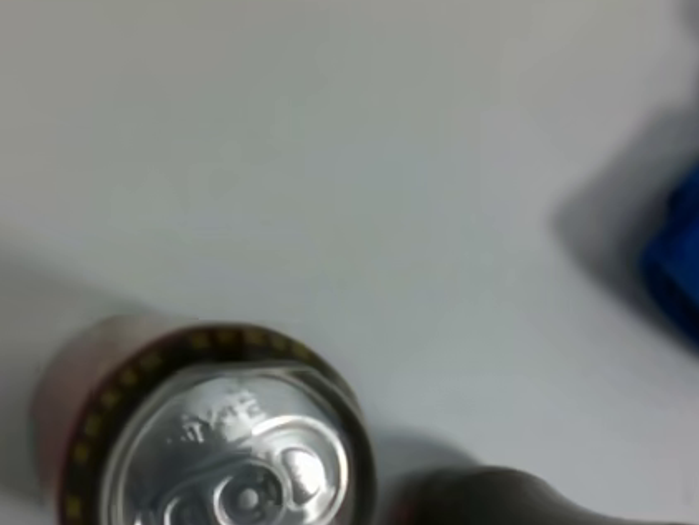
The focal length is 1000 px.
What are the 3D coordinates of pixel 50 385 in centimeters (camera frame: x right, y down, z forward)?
(-7.8, 3.2, 25.9)

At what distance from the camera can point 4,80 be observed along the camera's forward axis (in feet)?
0.89

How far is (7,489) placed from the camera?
0.26 meters

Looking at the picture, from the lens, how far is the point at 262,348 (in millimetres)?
178

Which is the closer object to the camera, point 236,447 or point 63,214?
point 236,447

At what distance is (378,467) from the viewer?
300 millimetres

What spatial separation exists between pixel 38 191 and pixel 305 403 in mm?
129

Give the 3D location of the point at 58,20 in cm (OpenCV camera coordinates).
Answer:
(-8.0, -6.7, 27.7)

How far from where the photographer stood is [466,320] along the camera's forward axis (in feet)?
1.03

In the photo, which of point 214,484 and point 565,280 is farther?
point 565,280

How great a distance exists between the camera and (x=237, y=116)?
0.961 feet

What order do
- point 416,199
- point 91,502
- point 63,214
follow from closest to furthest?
point 91,502
point 63,214
point 416,199

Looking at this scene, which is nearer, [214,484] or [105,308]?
[214,484]

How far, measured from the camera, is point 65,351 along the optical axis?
10.59 inches

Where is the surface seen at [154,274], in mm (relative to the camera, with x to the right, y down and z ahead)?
(-55, 3, 281)

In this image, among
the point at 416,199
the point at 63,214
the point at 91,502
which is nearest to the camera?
the point at 91,502

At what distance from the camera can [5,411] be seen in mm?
264

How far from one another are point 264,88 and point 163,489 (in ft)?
0.52

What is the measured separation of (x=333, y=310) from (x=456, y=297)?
0.04 meters

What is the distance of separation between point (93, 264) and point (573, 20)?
174 millimetres

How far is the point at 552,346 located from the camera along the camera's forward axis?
12.73 inches

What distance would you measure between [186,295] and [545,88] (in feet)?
0.44
